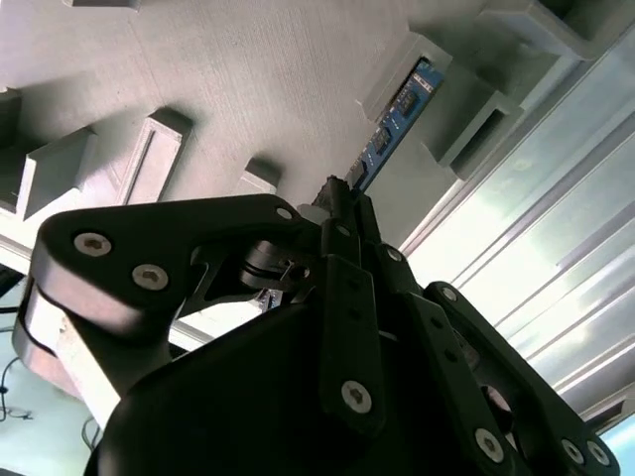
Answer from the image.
farther one between the grey holder plate near <248, 78> and pixel <86, 322>: grey holder plate near <248, 78>
measured depth of pixel <395, 137> (mm): 147
pixel <68, 115> depth value (mm): 180
spatial distance the grey holder plate near <248, 78> to pixel <86, 322> (mm): 128
